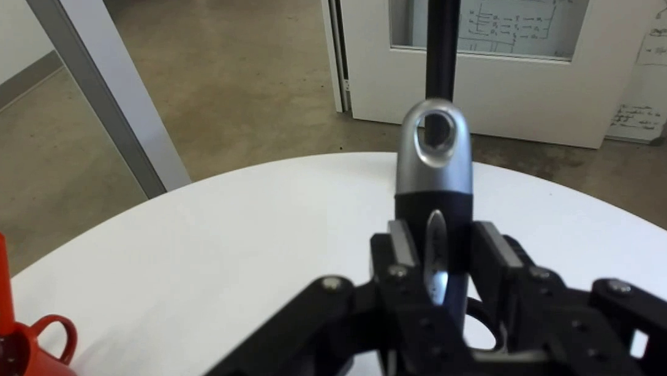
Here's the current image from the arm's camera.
Q1. Verify: pixel (4, 319) has smaller depth from the camera than pixel (326, 226).
(A) No
(B) Yes
A1. B

Q2. distance from camera to pixel (234, 21)?
(A) 5.46 metres
(B) 9.54 metres
(C) 3.13 metres
(D) 1.79 metres
A2. C

Q3. Compared with pixel (265, 118), is pixel (452, 61) farther from the camera?
(A) No
(B) Yes
A3. A

Q4. does pixel (540, 129) sit closer to the lens than pixel (316, 121) does
(A) No
(B) Yes
A4. B

Q5. What is the true 3D distance from pixel (4, 319) to pixel (265, 118)?
(A) 2.89 metres
(B) 6.86 metres
(C) 4.45 metres
(D) 1.87 metres
A5. D

